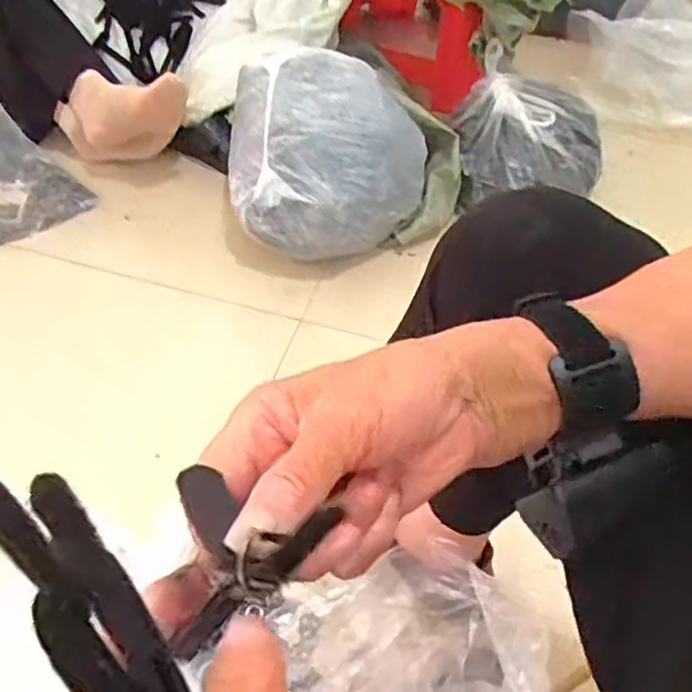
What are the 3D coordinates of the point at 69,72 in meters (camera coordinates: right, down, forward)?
(-0.466, -0.462, 1.148)

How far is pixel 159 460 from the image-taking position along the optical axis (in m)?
0.813

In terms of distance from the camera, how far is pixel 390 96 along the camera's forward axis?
1055 mm

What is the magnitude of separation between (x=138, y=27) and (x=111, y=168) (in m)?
0.289

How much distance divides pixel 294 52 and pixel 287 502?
911mm

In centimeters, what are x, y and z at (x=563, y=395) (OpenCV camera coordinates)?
(9.1, 2.0, 28.3)

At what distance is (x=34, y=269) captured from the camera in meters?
0.989

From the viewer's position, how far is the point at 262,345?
0.900 metres

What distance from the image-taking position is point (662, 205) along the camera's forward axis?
1230 mm

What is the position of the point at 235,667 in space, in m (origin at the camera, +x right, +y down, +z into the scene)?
(-0.029, 0.086, 0.182)

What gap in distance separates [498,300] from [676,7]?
1.033 metres

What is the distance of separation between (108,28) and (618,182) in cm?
98.4

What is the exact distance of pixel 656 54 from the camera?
1.144 metres

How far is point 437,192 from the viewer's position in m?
1.032

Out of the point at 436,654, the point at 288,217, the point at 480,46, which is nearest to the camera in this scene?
the point at 436,654

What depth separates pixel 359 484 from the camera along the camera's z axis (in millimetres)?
244

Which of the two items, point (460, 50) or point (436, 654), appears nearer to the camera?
point (436, 654)

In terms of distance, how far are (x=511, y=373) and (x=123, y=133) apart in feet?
3.123

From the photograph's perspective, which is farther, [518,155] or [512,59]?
[512,59]

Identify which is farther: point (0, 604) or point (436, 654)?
point (0, 604)

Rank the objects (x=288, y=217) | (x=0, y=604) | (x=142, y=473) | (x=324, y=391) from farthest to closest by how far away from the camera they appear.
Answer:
1. (x=288, y=217)
2. (x=142, y=473)
3. (x=0, y=604)
4. (x=324, y=391)

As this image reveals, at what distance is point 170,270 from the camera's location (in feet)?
3.301

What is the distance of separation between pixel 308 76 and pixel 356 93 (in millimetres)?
73
